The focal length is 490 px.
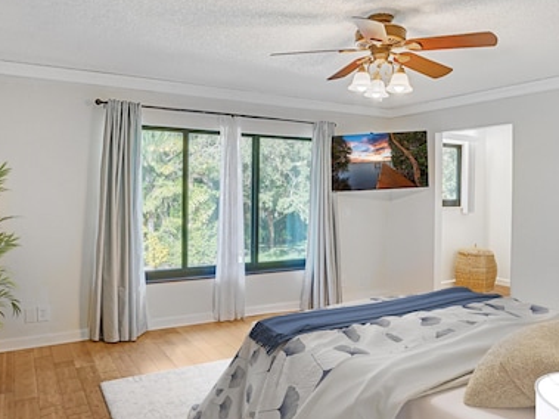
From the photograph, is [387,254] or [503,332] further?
[387,254]

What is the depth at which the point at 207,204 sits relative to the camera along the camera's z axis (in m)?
5.10

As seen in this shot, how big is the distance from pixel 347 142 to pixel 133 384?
3.47m

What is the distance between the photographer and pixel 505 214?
275 inches

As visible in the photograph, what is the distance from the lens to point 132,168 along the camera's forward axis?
447 cm

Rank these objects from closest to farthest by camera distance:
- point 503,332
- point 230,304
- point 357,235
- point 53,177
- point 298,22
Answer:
1. point 503,332
2. point 298,22
3. point 53,177
4. point 230,304
5. point 357,235

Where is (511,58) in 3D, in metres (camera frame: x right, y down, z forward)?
(1.80, -1.18, 3.73)

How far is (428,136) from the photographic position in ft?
18.6

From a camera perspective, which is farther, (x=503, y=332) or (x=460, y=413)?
(x=503, y=332)

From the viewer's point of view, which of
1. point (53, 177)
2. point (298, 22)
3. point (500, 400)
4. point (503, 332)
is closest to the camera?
point (500, 400)

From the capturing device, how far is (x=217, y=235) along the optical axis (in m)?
5.10

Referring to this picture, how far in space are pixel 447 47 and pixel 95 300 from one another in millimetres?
3514

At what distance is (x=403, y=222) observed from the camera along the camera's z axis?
6048 millimetres

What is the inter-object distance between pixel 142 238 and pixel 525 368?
11.9ft

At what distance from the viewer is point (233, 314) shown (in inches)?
202

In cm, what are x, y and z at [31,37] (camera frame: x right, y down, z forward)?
(-171, -119, 336)

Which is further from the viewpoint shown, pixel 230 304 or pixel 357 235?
pixel 357 235

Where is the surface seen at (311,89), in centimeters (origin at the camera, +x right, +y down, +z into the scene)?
(34, -124, 496)

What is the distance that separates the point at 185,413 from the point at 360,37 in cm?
247

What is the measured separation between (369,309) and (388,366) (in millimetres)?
900

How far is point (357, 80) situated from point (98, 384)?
2.72 meters

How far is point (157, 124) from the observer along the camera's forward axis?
475 centimetres

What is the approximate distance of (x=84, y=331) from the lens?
4461mm
